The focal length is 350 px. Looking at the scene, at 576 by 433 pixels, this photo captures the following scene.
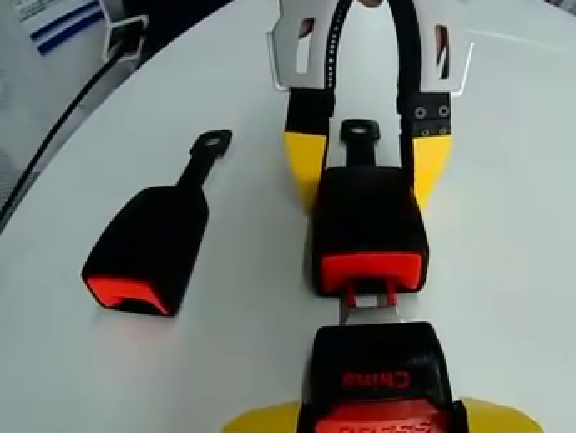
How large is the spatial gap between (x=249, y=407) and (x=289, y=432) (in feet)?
0.168

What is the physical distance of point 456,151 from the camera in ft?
0.753

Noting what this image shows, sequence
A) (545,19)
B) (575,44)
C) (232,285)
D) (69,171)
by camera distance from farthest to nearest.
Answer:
(545,19), (575,44), (69,171), (232,285)

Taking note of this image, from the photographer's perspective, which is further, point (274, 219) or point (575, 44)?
point (575, 44)

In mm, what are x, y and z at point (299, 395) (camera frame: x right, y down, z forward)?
(2, 70, 128)

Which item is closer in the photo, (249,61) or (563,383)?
(563,383)

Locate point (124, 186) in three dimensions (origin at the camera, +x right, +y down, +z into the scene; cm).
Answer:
(-12.5, -2.5, 24.9)

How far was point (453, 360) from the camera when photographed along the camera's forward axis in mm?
127

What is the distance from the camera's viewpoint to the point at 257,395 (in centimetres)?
13.1

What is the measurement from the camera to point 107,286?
0.504 ft

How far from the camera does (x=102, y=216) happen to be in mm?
228

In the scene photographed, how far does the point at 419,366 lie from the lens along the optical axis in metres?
0.101

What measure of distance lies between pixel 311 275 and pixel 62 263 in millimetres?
168

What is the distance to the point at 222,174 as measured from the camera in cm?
23.8

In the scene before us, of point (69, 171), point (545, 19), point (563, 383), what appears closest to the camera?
point (563, 383)

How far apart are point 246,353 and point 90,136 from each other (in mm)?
305

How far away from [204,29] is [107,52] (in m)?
1.473

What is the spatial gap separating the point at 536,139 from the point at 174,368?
0.302 meters

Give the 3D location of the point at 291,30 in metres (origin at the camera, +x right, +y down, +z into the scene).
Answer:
(-0.002, -0.084, 0.146)

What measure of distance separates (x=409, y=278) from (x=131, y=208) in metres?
0.149

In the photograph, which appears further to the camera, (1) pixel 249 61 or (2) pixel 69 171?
(1) pixel 249 61

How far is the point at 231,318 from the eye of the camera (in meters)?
0.159

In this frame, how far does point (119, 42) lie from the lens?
1580 millimetres
